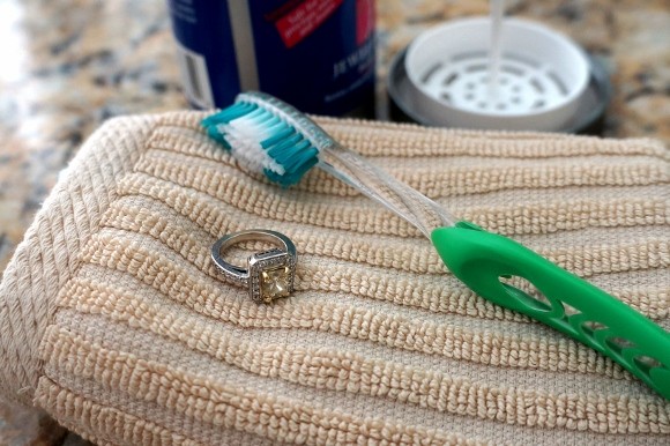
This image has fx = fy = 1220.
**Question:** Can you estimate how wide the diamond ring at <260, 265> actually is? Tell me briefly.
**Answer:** My estimate is 2.0 centimeters.

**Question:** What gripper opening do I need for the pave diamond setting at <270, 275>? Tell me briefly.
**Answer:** 1.1 centimeters, roughly.

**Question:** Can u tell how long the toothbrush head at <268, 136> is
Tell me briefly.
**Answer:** That's around 2.9 centimeters.

